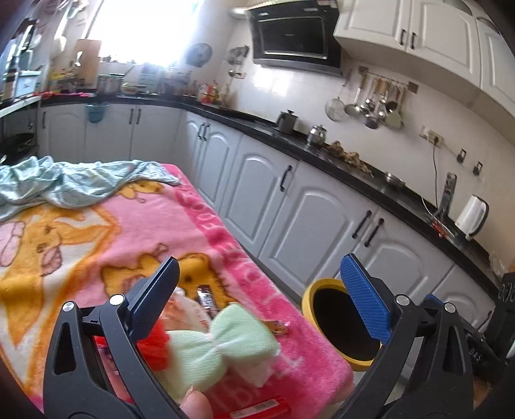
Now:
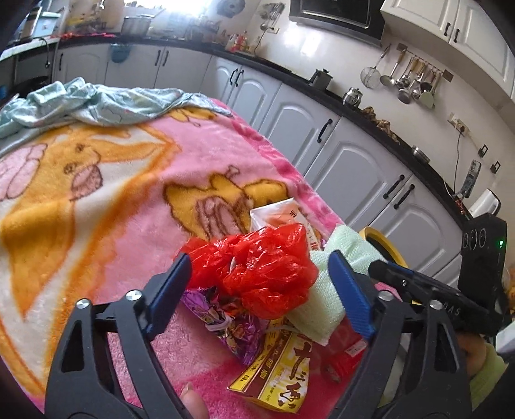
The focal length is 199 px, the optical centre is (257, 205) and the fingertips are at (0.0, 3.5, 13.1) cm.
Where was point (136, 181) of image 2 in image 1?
[81, 264]
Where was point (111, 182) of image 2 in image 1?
[67, 263]
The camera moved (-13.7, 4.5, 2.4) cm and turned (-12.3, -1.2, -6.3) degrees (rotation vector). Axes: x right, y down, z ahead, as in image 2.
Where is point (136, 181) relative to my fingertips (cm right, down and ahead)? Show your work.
Match in image 1: (81, 264)
Lens distortion: too large to triangulate
Depth ≈ 21.0 cm
Right of the camera ≈ -14.9 cm
Down from the camera ≈ -2.9 cm
From the fingertips = (right, down, depth) − fingertips = (-14.9, -2.9, 21.0) − (0.0, 3.5, 13.1) = (-14.9, -6.4, 7.9) cm
Is that point where the fingertips would close? no
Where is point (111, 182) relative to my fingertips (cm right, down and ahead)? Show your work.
Match in image 1: (67, 263)
Lens distortion: too large to triangulate
Depth ≈ 19.8 cm
Right of the camera ≈ -18.2 cm
Down from the camera ≈ -2.8 cm
From the fingertips = (right, down, depth) − fingertips = (-18.2, -2.8, 19.8) − (0.0, 3.5, 13.1) = (-18.2, -6.3, 6.7) cm
Is that point where the fingertips would close? no
